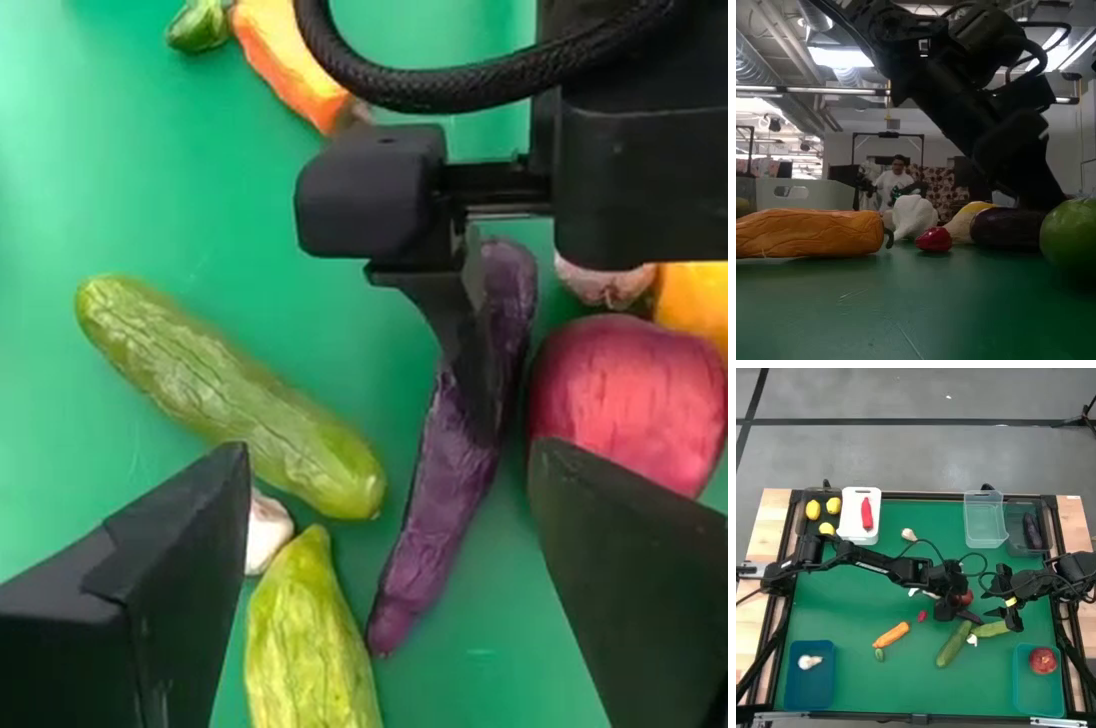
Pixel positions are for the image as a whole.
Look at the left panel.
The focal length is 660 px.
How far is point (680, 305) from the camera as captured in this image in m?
0.246

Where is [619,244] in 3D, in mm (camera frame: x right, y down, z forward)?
(50, -24, 132)

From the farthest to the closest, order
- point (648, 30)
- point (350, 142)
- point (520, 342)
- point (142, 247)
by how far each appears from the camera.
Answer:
point (142, 247), point (520, 342), point (350, 142), point (648, 30)

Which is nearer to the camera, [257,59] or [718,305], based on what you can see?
[718,305]

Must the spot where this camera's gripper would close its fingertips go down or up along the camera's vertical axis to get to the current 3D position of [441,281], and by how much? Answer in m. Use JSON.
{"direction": "up", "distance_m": 0.041}

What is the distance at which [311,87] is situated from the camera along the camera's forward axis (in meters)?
0.320

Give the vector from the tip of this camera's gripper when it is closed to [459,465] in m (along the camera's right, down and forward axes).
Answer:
(0.031, 0.018, 0.128)

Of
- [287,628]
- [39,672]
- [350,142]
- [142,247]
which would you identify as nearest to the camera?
[39,672]

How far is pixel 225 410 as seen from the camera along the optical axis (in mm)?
249

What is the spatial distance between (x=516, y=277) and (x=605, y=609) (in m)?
0.184

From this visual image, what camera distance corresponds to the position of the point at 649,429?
0.205 metres

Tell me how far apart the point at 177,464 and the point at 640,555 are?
0.776 ft

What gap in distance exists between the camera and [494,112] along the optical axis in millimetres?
333

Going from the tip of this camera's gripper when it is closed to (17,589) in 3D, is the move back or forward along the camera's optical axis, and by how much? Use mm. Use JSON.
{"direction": "back", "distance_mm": 49}

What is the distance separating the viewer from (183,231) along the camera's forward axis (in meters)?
0.330

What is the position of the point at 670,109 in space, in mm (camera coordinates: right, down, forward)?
(51, -43, 113)

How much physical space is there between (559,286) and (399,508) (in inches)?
4.65

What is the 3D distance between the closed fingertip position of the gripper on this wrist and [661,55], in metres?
0.090

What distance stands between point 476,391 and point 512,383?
2.4 cm

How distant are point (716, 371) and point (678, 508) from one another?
0.496 feet

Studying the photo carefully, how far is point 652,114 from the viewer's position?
0.114 m

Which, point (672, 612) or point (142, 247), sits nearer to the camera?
point (672, 612)

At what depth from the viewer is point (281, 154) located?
1.118 feet

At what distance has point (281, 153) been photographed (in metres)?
0.341

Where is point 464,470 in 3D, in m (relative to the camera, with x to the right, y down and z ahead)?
(0.035, 0.038, 0.238)

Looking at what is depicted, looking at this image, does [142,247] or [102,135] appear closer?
[142,247]
